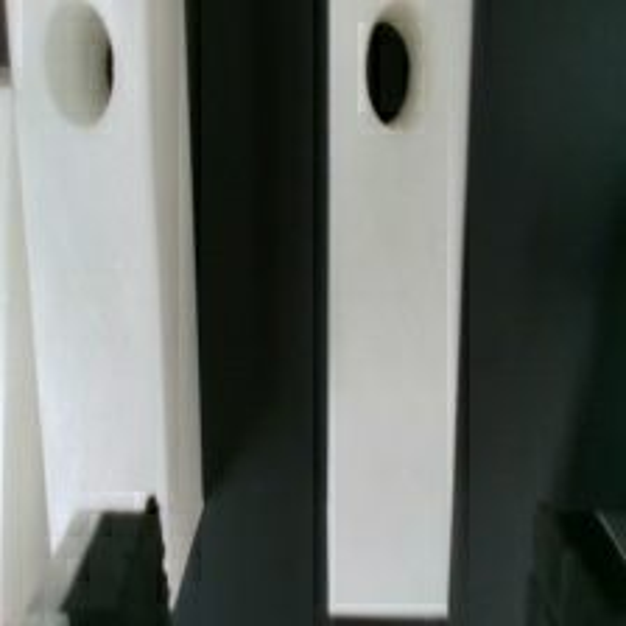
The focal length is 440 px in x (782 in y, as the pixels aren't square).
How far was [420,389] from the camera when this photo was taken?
10.9 cm

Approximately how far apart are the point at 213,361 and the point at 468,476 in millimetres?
84

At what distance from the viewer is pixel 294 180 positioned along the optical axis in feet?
0.432

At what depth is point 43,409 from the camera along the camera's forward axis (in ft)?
0.358

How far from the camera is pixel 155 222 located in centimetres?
10.5

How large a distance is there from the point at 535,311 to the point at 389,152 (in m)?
0.065

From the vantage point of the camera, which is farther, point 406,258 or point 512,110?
point 512,110

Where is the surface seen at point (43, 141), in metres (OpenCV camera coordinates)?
(-0.062, -0.021, 0.101)

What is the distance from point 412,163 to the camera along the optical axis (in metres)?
0.102

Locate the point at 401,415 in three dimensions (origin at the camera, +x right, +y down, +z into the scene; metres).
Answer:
(0.021, 0.015, 0.110)

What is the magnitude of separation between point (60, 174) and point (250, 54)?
2.08 inches

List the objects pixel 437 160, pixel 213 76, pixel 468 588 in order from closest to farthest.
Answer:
pixel 437 160
pixel 213 76
pixel 468 588

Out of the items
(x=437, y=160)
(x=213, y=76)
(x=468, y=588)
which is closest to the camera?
(x=437, y=160)

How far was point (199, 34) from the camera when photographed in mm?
126

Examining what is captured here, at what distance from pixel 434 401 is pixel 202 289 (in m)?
0.072

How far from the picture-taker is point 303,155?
0.131m

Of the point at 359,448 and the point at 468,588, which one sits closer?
the point at 359,448

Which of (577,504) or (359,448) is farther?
(577,504)

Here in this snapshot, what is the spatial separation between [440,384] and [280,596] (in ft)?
0.240

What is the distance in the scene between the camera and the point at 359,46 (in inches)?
3.93

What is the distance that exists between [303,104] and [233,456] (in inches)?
2.61

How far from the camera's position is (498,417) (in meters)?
0.141

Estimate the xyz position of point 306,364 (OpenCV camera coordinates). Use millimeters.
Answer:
(-4, 10, 139)
